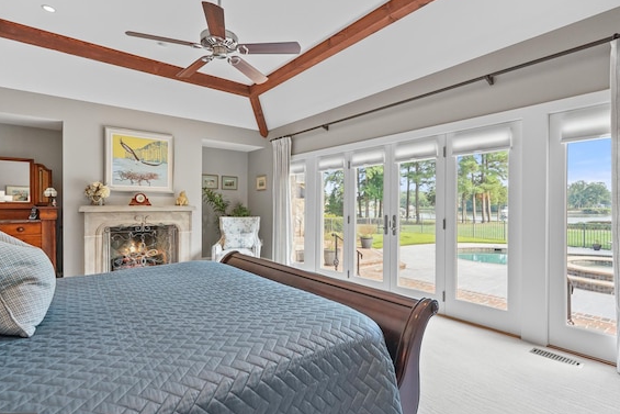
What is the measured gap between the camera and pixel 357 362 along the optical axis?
1152mm

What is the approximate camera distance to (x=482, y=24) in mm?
2854

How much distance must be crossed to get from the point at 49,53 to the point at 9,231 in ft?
7.44

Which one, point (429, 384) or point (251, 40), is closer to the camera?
point (429, 384)

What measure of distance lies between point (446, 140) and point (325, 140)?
199cm

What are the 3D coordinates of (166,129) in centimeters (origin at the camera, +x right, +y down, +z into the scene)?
(-230, -125, 512)

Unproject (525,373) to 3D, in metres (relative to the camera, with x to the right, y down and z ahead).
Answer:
(1.52, 1.17, 2.25)

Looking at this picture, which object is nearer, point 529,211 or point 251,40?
point 529,211

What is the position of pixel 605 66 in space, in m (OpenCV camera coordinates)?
(2.25, -1.07, 2.40)

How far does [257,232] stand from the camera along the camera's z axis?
18.9 ft

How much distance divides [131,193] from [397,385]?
484cm

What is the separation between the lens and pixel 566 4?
2466 mm

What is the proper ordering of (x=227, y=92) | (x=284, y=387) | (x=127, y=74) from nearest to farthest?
1. (x=284, y=387)
2. (x=127, y=74)
3. (x=227, y=92)

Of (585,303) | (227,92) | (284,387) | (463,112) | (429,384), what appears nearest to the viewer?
(284,387)

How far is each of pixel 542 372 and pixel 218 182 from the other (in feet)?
18.8

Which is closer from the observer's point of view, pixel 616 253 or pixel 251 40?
pixel 616 253

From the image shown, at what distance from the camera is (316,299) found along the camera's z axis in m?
1.52

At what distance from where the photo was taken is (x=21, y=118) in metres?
4.19

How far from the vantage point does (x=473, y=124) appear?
3.16 meters

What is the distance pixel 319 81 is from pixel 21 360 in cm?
427

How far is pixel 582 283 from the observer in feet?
8.49

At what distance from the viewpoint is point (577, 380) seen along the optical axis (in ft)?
7.08

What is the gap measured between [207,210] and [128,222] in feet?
5.56
